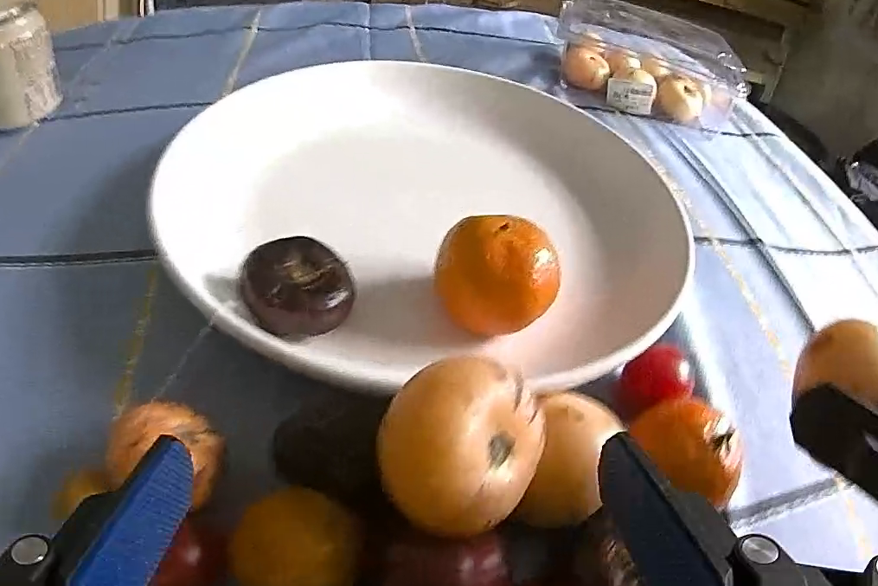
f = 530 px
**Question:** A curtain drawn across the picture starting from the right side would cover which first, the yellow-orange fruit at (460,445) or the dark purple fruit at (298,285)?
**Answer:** the yellow-orange fruit

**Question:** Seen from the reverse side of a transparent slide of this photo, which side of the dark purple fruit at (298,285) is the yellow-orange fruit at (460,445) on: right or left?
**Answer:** left

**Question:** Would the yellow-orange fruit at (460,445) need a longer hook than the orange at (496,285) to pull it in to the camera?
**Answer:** no

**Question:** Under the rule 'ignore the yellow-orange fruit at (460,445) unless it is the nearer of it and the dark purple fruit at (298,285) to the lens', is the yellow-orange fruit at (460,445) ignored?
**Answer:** no

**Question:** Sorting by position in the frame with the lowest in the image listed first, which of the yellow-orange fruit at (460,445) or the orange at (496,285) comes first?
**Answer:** the yellow-orange fruit

